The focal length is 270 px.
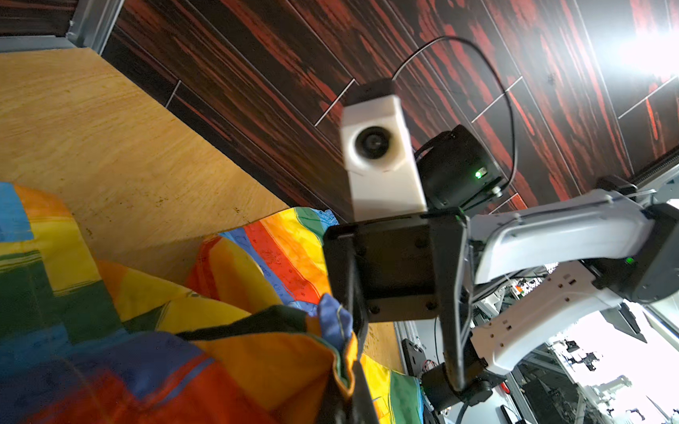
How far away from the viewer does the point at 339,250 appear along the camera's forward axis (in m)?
0.179

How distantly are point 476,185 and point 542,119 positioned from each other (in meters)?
0.483

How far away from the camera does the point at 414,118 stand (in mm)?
549

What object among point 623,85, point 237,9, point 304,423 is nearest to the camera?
point 304,423

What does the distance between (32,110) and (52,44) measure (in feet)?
0.502

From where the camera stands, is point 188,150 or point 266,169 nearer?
point 188,150

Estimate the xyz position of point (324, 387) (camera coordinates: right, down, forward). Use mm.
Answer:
(-5, 53, 84)

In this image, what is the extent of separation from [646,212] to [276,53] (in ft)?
1.797

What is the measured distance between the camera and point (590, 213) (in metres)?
0.297

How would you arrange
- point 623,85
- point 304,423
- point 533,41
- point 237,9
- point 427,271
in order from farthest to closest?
point 623,85
point 533,41
point 237,9
point 427,271
point 304,423

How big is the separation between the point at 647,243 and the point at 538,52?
0.370m

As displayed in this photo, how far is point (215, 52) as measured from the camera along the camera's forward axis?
1.535 feet

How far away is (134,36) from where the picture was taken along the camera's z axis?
0.450m

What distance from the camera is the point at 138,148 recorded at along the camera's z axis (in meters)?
0.372

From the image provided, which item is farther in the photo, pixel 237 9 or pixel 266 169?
pixel 266 169

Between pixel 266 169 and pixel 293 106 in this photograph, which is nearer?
pixel 293 106

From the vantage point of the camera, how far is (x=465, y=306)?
163 millimetres

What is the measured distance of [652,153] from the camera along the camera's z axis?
0.627 metres

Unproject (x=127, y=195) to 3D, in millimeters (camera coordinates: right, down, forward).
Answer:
(-251, -17, 314)

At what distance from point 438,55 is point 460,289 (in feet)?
1.561

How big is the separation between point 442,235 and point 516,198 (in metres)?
0.633

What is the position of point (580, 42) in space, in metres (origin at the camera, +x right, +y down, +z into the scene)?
(0.443, -0.291, 0.500)

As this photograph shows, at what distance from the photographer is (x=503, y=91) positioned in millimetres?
531
